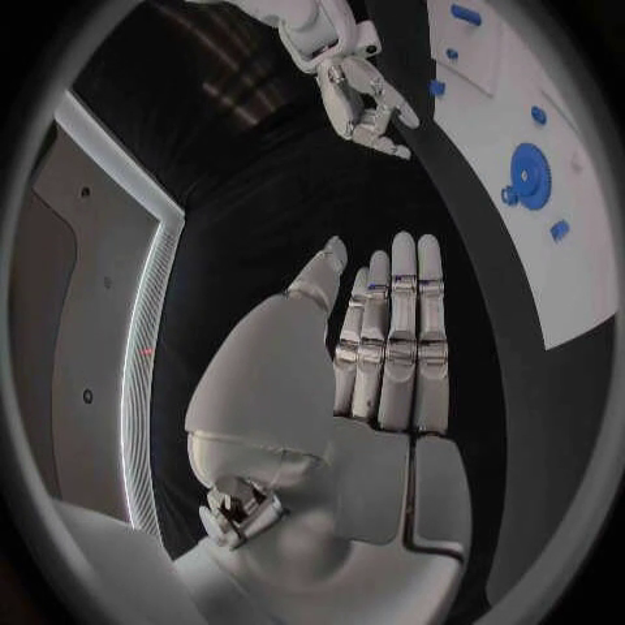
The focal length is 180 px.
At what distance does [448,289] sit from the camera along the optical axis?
45.7 centimetres

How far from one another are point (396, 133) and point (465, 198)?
34.91 inches

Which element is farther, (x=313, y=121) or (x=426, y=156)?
(x=313, y=121)

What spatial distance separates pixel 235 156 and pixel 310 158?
768 mm

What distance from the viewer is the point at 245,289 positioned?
0.808m

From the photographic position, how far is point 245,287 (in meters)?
0.813

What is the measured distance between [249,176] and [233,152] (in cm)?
31.8

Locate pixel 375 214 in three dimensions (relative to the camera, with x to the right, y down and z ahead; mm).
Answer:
(255, -342, 694)

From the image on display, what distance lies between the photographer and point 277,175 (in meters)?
1.030

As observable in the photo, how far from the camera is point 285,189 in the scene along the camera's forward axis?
37.38 inches

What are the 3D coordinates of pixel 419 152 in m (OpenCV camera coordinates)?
(0.279, -0.346, 0.355)

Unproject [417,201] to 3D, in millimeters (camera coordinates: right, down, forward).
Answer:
(431, -384, 630)

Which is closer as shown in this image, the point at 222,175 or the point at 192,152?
the point at 192,152

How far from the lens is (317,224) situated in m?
0.784

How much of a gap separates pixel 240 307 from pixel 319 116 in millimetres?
1270

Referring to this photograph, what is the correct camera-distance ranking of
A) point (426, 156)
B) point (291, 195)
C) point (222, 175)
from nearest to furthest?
point (426, 156) < point (291, 195) < point (222, 175)

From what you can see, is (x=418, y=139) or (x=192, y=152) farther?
(x=192, y=152)

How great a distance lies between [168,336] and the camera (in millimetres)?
915

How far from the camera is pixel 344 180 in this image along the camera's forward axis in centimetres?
81.8

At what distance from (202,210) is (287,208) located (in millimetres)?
980

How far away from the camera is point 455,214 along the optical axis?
0.934ft

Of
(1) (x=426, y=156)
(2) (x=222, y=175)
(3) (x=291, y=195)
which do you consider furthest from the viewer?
(2) (x=222, y=175)

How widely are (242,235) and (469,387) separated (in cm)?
116.1
